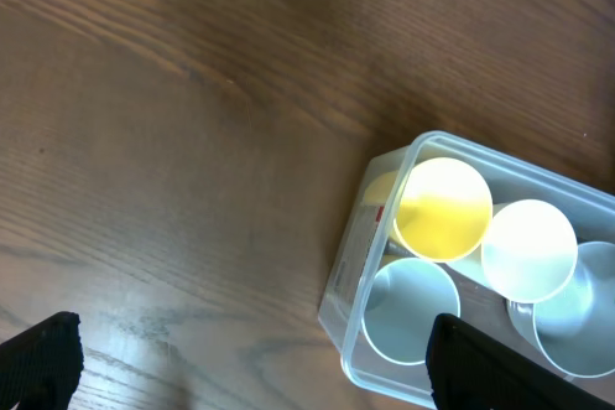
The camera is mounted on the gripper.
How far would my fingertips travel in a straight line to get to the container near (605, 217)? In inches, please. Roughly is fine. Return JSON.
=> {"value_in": 15}
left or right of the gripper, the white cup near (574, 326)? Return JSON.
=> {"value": "right"}
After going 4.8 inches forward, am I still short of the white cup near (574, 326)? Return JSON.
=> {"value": true}
